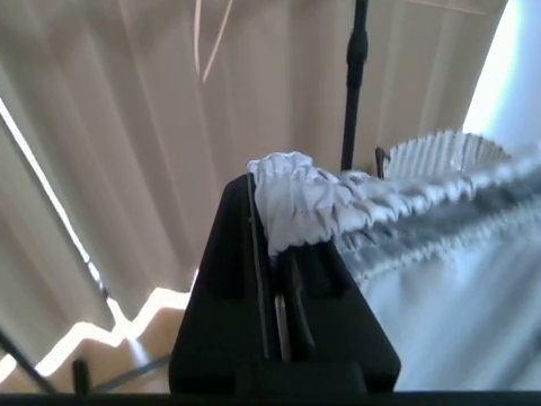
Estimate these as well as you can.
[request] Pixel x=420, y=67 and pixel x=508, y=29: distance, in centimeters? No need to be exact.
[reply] A string stretched from pixel x=420, y=67 to pixel x=508, y=29 would measure 31 centimeters.
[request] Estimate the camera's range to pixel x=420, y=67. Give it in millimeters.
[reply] From the viewpoint of this photo, pixel x=420, y=67 is 1111 millimeters away.
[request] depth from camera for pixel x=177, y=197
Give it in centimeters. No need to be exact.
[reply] Pixel x=177, y=197 has a depth from the camera of 94 centimeters.
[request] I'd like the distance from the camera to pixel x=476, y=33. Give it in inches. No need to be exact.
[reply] From where the picture was taken, pixel x=476, y=33 is about 45 inches away.
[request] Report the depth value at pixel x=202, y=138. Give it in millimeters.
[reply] Pixel x=202, y=138 is at a depth of 869 millimeters.
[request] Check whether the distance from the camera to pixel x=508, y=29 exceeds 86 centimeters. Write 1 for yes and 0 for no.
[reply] 1
